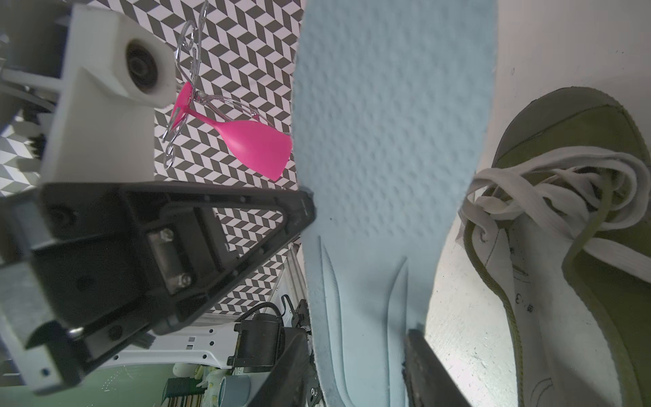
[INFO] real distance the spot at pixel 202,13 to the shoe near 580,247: 59.4 cm
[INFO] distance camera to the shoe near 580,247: 11.7 cm
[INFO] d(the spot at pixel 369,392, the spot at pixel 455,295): 16.1 cm
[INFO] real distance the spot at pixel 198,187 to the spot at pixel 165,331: 5.6 cm
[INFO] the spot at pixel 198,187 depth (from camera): 10.2 cm
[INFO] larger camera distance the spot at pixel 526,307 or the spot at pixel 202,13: the spot at pixel 202,13
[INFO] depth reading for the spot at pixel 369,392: 12.1 cm
